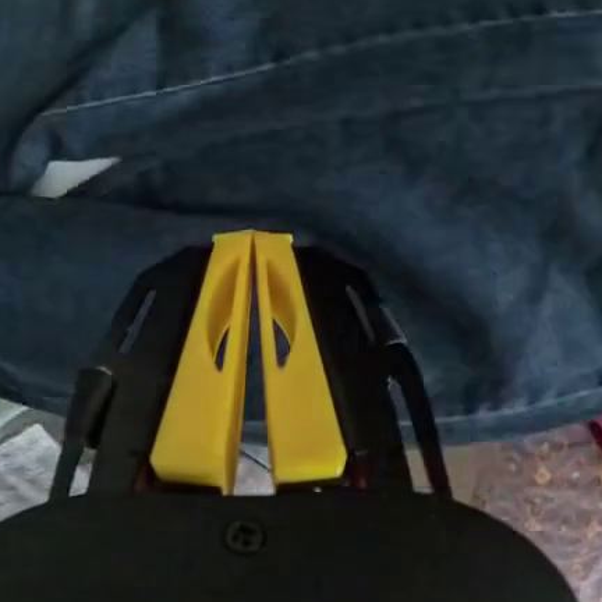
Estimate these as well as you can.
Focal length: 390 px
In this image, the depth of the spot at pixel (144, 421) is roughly 6.8 centimeters.
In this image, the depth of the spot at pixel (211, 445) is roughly 6.7 centimeters.
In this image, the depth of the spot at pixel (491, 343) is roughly 21.2 centimeters.
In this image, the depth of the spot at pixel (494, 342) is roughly 21.1 centimeters.
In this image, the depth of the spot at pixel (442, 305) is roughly 21.3 centimeters.
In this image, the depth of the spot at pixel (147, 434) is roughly 6.6 centimeters.
